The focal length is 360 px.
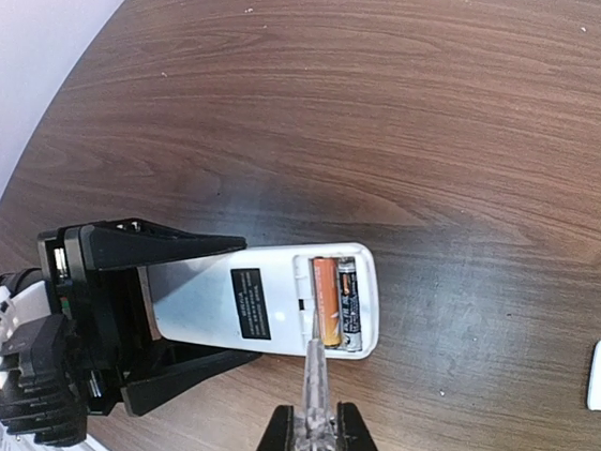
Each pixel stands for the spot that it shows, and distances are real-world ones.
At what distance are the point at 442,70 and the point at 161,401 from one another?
344 mm

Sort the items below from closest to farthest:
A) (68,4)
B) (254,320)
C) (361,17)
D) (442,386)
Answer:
(254,320) < (442,386) < (361,17) < (68,4)

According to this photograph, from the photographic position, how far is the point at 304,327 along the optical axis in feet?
0.545

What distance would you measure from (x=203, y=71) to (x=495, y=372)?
1.376 feet

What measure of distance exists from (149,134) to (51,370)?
346 millimetres

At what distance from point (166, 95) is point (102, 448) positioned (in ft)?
1.273

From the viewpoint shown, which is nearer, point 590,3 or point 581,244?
point 581,244

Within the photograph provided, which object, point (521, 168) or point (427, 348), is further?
point (521, 168)

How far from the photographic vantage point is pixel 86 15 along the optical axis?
562 millimetres

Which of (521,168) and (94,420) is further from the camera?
(94,420)

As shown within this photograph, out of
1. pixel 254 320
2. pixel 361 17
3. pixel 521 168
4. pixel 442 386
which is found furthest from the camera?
pixel 361 17

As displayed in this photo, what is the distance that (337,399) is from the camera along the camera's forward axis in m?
0.229

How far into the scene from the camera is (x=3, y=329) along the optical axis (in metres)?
0.093

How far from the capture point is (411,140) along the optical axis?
0.936 feet

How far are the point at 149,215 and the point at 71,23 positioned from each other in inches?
20.85

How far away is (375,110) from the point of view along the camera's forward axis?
1.004ft

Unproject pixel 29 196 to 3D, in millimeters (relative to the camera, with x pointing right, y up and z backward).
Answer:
(-391, 42, -424)

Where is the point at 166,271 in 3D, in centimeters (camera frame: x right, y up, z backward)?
(-7.3, -2.5, -18.9)

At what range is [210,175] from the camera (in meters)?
0.330

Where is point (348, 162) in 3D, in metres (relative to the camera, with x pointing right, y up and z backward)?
(0.039, 0.052, -0.294)

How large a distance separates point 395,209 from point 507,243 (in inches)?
3.48

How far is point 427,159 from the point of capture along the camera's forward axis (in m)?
0.276

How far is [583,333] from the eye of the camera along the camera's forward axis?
0.634 feet
